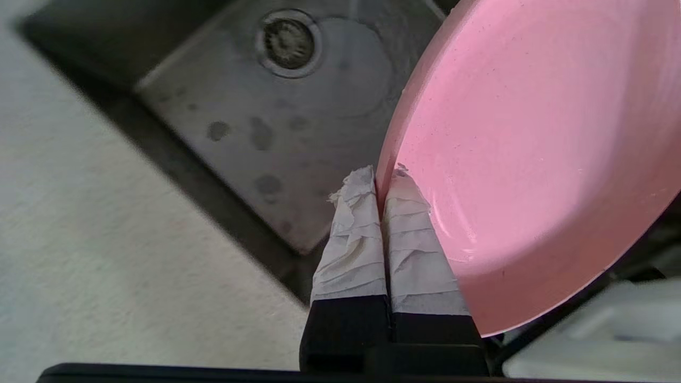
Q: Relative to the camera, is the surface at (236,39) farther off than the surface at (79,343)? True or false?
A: true
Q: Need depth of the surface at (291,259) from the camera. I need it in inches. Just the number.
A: 20.9
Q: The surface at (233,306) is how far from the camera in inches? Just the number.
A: 13.7
